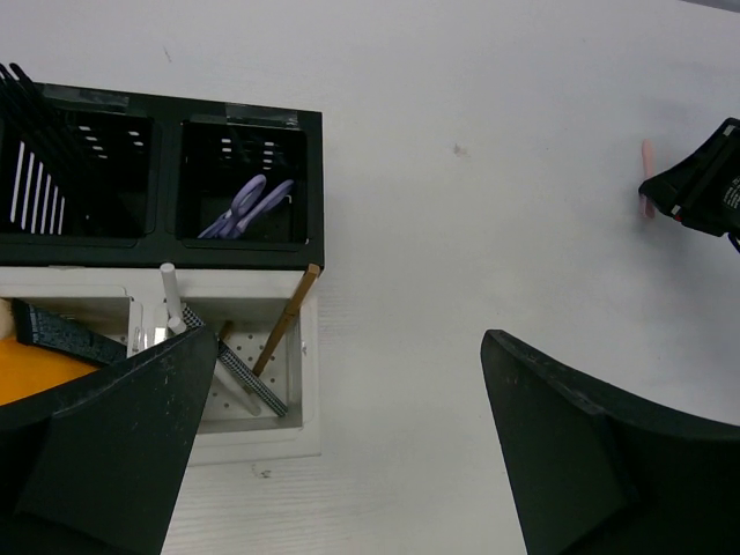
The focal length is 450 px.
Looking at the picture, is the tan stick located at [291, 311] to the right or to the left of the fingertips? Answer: Left.
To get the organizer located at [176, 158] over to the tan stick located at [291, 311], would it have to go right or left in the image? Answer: Right.
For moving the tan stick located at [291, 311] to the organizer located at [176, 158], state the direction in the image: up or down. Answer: Up.
